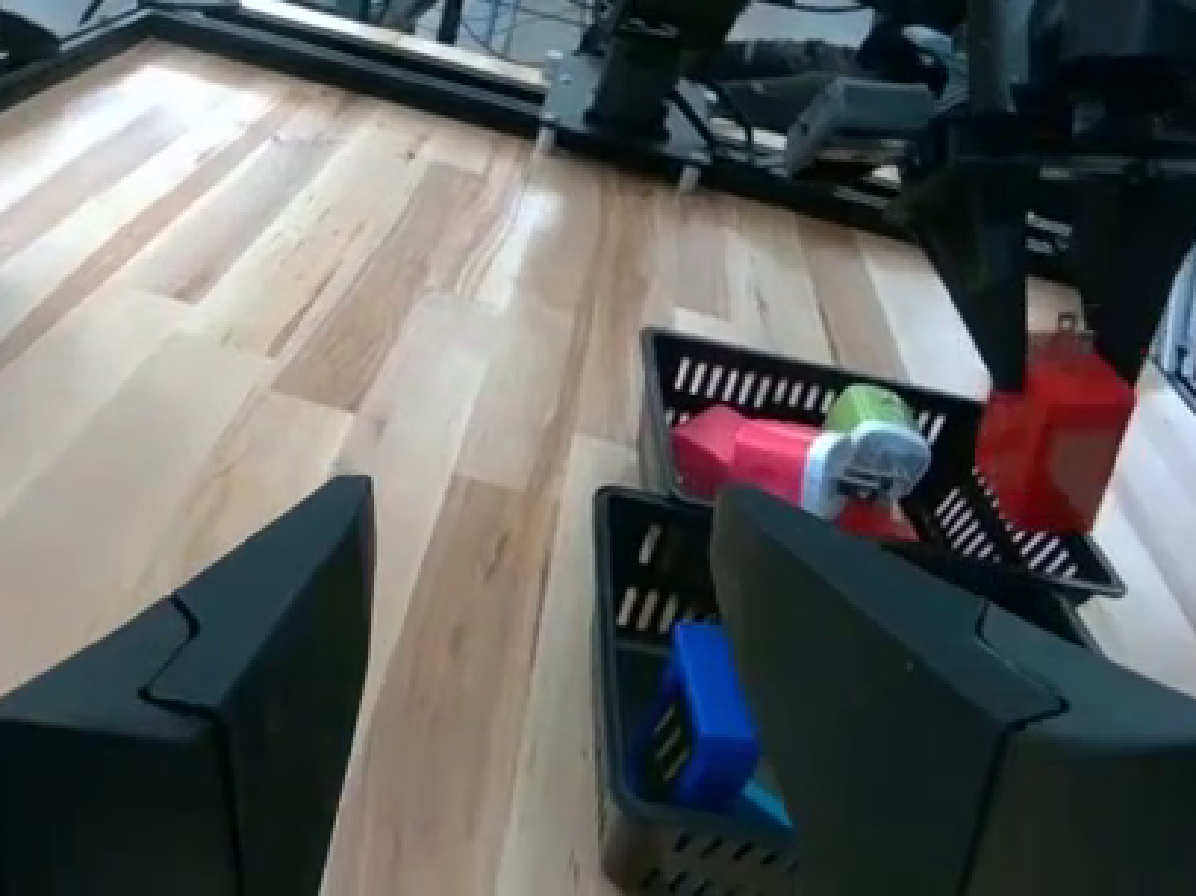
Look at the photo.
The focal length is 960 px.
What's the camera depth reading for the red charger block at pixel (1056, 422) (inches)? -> ~12.7 inches
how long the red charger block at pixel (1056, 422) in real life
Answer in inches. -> ~2.7 inches
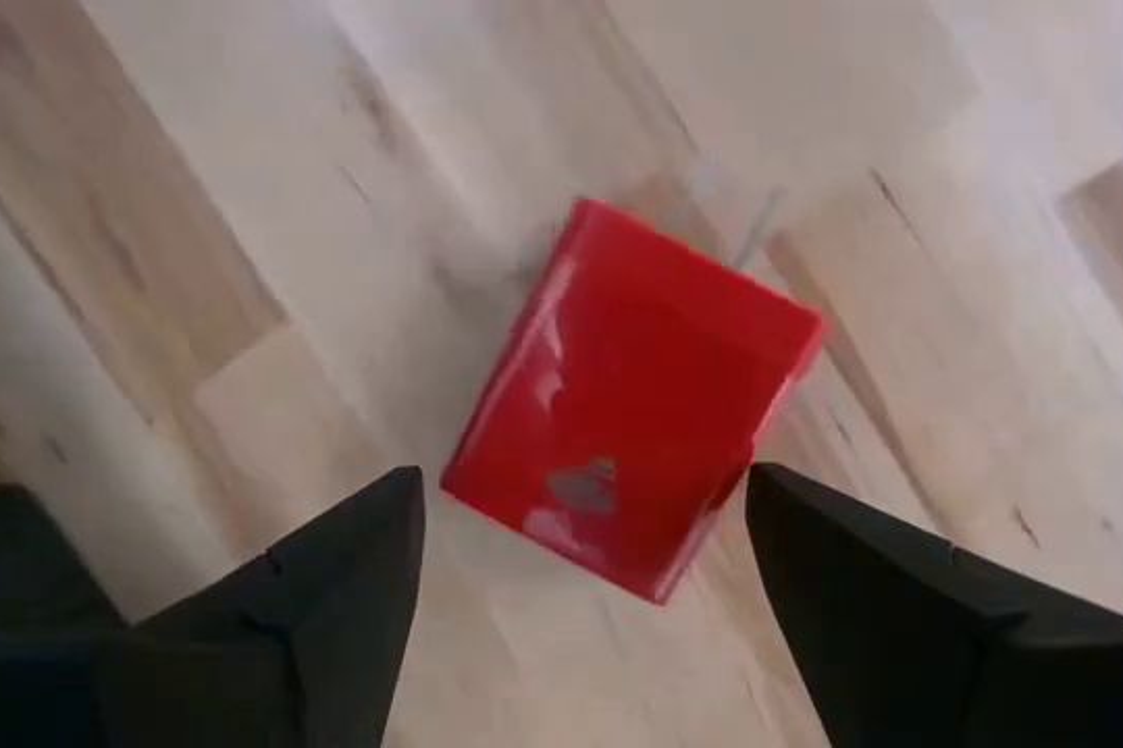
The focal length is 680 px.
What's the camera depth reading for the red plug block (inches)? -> ~4.0 inches
